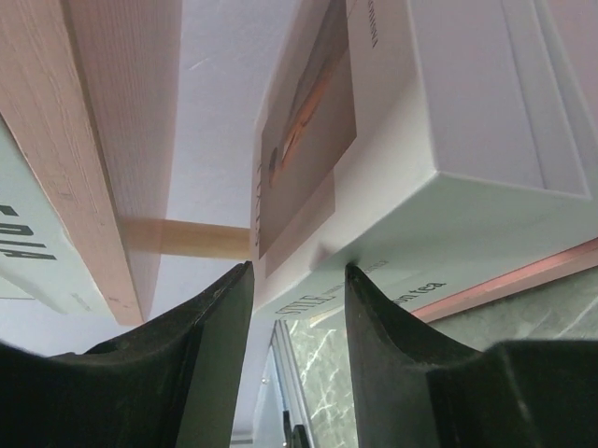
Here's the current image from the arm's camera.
Operator: From point 577,295, how far is point 562,190?
1: 101 mm
2: 47 mm
3: 69 mm
4: 32 mm
Robot: 1
Operator: Point 39,166 is how far from the camera?
1: 40 mm
2: 186 mm
3: 403 mm
4: 86 mm
Robot: 4
Operator: depth of point 120,403
1: 112 mm
2: 246 mm
3: 24 mm
4: 51 mm
Robot: 4
Operator: 300 mm — is point 475,286 closer than that to the camera?
1: No
2: Yes
Robot: 2
Operator: Which is nearer to us in this shot, point 562,190 or point 236,357?
1: point 562,190
2: point 236,357
Robot: 1
Operator: the depth at point 577,295?
1: 110 mm
2: 394 mm
3: 168 mm
4: 257 mm
Robot: 3
Operator: What's the distance to point 325,413 from the camera position?
1: 1220 mm
2: 859 mm
3: 427 mm
4: 606 mm
Robot: 3
